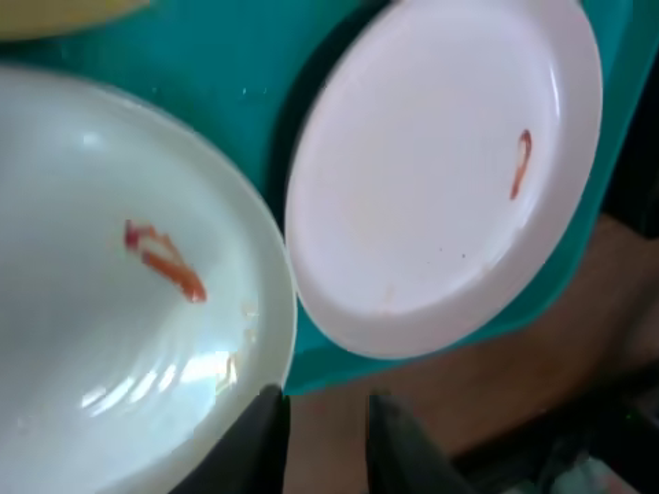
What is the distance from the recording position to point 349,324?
231 mm

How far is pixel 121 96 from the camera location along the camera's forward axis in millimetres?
124

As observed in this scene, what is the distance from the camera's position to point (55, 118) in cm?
12.3

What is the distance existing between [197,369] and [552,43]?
8.86 inches

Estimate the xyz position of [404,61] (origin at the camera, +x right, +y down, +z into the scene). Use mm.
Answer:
(31, -77, 184)

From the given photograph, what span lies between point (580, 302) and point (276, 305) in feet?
0.964

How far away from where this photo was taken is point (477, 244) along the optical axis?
26.3 centimetres

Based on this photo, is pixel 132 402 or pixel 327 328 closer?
pixel 132 402

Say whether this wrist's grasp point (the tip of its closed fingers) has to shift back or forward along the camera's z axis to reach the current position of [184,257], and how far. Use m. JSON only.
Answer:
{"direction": "forward", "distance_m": 0.074}

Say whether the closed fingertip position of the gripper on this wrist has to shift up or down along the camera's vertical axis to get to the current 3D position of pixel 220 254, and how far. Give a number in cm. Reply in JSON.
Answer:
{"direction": "up", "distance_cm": 3.1}

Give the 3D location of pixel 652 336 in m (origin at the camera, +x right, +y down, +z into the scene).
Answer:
(0.360, 0.100, 0.492)

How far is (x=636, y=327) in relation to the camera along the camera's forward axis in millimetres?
455

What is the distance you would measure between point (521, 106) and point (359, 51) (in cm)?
11.1

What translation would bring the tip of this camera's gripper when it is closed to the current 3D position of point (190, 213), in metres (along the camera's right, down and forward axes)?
(-0.049, -0.046, 0.066)

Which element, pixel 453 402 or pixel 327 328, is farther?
pixel 453 402

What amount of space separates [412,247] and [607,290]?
0.246 metres

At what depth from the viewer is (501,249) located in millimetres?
275

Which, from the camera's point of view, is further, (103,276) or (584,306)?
(584,306)

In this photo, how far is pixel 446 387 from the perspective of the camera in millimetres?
324

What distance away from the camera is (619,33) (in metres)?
0.244

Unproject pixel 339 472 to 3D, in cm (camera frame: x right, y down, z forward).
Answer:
(0.7, 15.5, 30.5)

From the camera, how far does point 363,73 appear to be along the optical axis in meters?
0.176

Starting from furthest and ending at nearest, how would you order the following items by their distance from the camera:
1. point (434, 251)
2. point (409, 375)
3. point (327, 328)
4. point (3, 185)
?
point (409, 375) → point (434, 251) → point (327, 328) → point (3, 185)

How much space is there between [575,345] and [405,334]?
236 millimetres

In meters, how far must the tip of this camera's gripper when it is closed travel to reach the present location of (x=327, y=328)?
0.121

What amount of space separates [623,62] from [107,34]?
263mm

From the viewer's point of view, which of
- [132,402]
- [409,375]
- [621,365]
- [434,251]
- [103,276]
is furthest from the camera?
[621,365]
